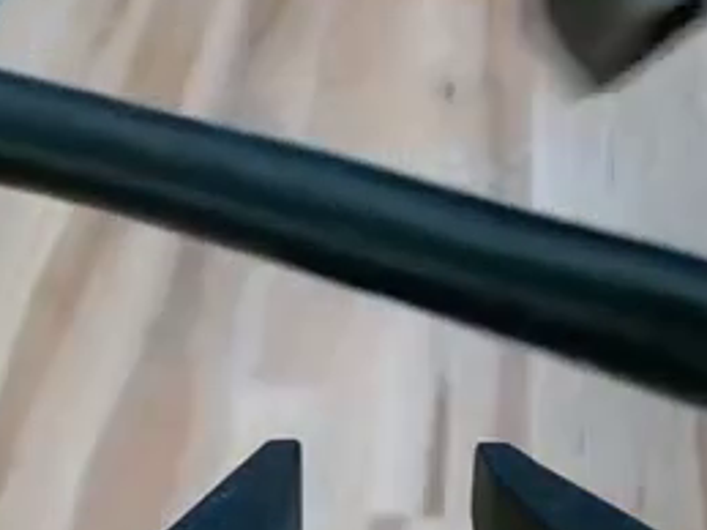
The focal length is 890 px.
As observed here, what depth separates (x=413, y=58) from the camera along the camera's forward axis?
360 millimetres

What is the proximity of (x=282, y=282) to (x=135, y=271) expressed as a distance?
56mm

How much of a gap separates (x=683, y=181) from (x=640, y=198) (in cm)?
1.5

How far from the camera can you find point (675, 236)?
281mm

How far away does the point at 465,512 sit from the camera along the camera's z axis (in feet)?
0.77

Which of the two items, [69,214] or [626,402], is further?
[69,214]

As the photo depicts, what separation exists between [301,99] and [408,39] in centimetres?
5.1

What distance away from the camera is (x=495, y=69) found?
13.67 inches

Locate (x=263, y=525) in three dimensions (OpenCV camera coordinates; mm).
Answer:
(-8, 24, 78)

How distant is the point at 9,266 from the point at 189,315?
81mm

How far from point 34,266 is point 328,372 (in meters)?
0.13

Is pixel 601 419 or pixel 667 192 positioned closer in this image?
pixel 601 419

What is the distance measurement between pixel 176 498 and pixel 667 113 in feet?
0.69

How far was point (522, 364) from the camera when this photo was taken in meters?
0.26

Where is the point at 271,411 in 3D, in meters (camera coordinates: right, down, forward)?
(-0.025, 0.044, 0.263)

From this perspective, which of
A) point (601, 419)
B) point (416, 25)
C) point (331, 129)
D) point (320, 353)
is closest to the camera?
point (601, 419)

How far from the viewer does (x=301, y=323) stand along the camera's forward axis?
28.3 cm

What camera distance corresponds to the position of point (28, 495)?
10.15 inches

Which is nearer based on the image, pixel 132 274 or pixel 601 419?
pixel 601 419

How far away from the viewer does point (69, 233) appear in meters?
0.33

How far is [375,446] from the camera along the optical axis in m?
0.25

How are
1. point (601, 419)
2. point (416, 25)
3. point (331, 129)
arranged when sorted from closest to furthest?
1. point (601, 419)
2. point (331, 129)
3. point (416, 25)

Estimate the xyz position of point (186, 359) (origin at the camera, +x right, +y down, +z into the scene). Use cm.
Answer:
(-5.4, 3.1, 28.1)
